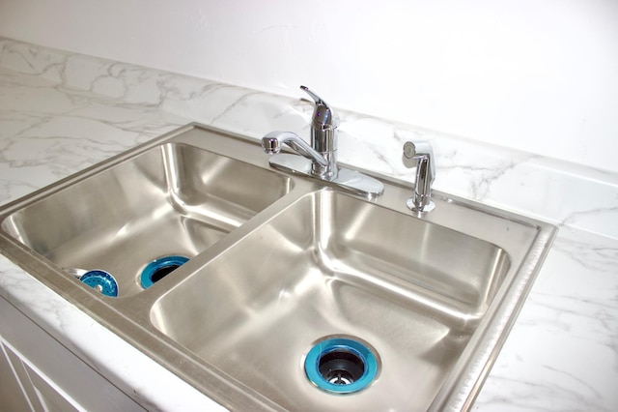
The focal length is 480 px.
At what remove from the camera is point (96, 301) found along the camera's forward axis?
68 centimetres

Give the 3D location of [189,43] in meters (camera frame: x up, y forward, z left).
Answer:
(0.41, 1.23, 0.30)

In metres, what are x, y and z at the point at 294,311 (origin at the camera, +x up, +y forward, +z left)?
(-0.20, 0.91, 0.03)

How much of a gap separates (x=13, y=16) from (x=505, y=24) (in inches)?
63.6

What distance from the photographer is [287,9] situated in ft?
3.38

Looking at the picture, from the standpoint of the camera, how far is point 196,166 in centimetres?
116

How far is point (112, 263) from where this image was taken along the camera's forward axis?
39.7 inches

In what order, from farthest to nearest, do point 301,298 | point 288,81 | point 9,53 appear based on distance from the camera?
point 9,53 → point 288,81 → point 301,298

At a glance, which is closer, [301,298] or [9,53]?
[301,298]

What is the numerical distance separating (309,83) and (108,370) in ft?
2.37

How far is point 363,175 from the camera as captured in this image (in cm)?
99

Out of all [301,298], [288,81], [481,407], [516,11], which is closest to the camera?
[481,407]

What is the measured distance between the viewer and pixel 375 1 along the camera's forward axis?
91cm

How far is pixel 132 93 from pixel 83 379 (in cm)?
91

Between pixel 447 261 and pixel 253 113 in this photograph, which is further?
pixel 253 113

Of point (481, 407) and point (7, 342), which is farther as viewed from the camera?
point (7, 342)

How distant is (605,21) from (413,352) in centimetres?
60

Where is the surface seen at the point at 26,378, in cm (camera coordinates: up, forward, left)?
(-31, 88, 51)

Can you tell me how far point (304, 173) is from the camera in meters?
1.00

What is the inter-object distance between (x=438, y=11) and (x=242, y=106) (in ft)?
1.66

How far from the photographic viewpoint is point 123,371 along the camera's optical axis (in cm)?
57

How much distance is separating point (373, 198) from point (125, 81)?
0.86 meters

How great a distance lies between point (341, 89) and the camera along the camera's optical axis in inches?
40.7
